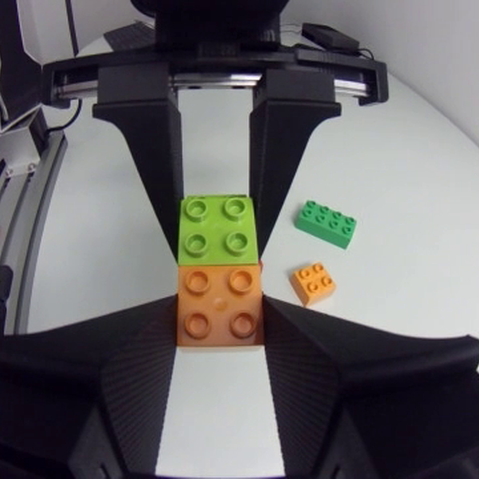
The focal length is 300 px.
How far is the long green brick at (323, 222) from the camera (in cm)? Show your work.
True size ≈ 6.5 cm
Edges: (298, 212), (352, 235)
Apparent size = √((352 − 298)² + (235 − 212)²) = 59 px
Distance = focal length × true size / apparent size = 300 × 6.5 / 59 = 33.1 cm
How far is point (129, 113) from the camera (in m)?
0.104
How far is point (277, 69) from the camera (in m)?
0.107
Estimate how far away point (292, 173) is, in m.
0.120
